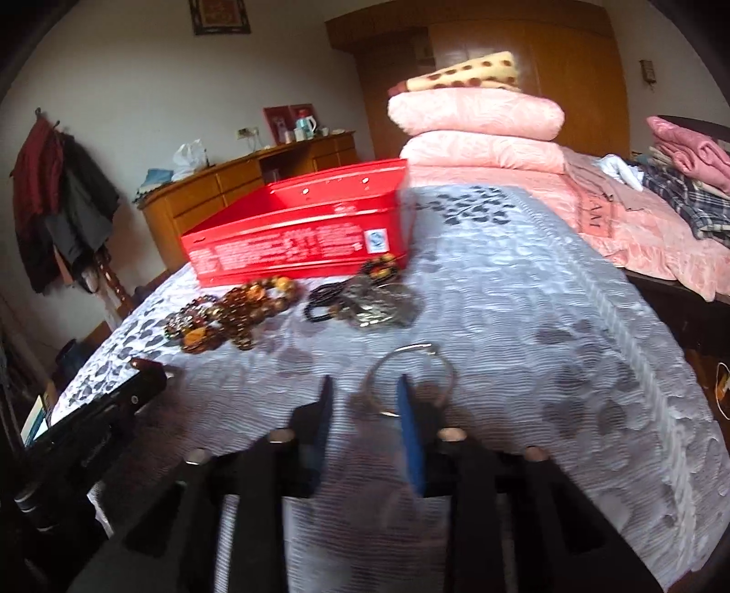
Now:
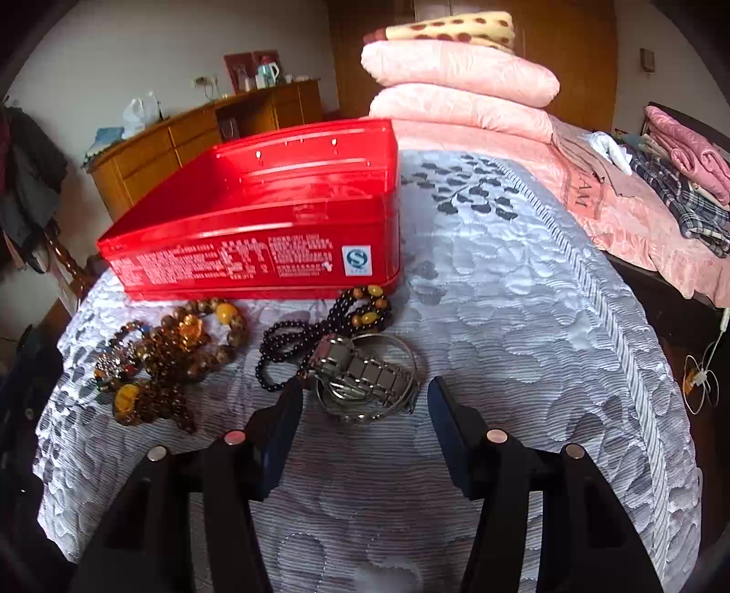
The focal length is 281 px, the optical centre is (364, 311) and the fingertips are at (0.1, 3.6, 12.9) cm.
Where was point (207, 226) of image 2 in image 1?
[276, 220]
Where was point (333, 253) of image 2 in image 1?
[361, 236]
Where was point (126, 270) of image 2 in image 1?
[203, 259]
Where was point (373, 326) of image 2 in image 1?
[386, 280]
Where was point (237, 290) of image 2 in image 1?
[292, 269]
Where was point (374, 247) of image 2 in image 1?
[388, 230]
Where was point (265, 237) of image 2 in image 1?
[315, 226]
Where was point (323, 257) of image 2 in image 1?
[354, 239]
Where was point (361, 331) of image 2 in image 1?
[377, 282]
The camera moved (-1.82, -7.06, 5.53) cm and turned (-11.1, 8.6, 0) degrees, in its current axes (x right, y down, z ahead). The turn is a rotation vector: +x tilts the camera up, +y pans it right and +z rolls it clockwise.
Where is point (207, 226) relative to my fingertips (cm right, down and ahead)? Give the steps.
Match in image 1: (276, 220)
Lens distortion: large, but it mostly cancels out here
With the camera's turn undone = (276, 220) rotated by (11.1, -8.6, 0) degrees = (216, 146)
Disparity in y = 146 − 226 = -80 px
Pixels from centre = 146 − 311 = -165 px
Depth = (focal length × move down − pixels from centre × move ahead) ÷ disparity = (281 × (-7.06) − (-165) × 5.53) ÷ (-80) = (-1983.86 − (-912.45)) ÷ (-80) = -1071.41 ÷ (-80) = 13.4 cm
Right of the camera ≈ -8.8 cm
Down from the camera ≈ -4.7 cm
From the fingertips = (right, down, depth) − fingertips = (-8.8, -4.7, 13.4) − (0.1, 3.6, 12.9) = (-8.9, -8.3, 0.5) cm
Between the fingers? no
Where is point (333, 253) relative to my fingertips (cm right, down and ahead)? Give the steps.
Match in image 1: (361, 236)
Lens distortion: small
With the camera's turn undone = (361, 236) rotated by (11.1, -8.6, 0) degrees = (316, 172)
Disparity in y = 172 − 253 = -81 px
Pixels from centre = 172 − 311 = -139 px
Depth = (focal length × move down − pixels from centre × move ahead) ÷ disparity = (281 × (-7.06) − (-139) × 5.53) ÷ (-81) = (-1983.86 − (-768.67)) ÷ (-81) = -1215.19 ÷ (-81) = 15.0 cm
Right of the camera = (x − centre x) × depth ÷ focal length = (333 − 364) × 15.0 ÷ 281 = -1.7 cm
Down from the camera = (y − centre y) × depth ÷ focal length = (253 − 311) × 15.0 ÷ 281 = -3.1 cm
From the fingertips = (right, down, depth) − fingertips = (-1.7, -3.1, 15.0) − (0.1, 3.6, 12.9) = (-1.8, -6.7, 2.1) cm
Between the fingers? no
